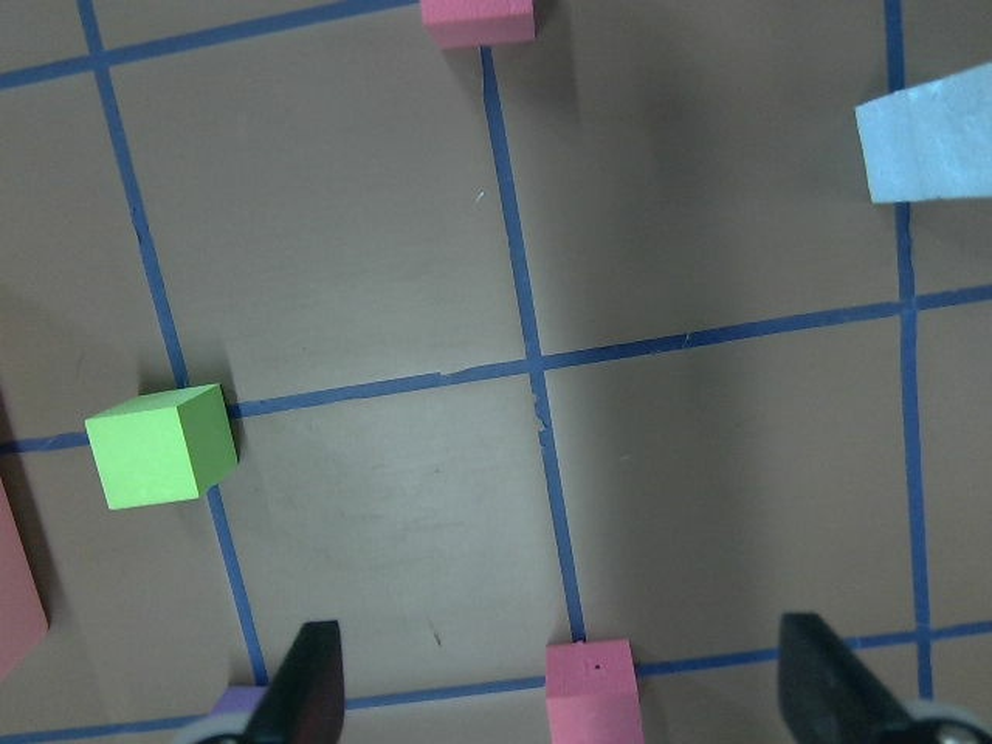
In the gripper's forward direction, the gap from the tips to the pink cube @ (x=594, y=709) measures 28.9 cm.
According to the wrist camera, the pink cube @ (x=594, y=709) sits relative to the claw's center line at 19.4 cm down.
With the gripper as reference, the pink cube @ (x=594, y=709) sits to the right.
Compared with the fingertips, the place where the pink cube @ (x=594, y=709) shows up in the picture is lower.
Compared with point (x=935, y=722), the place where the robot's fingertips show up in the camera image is higher.
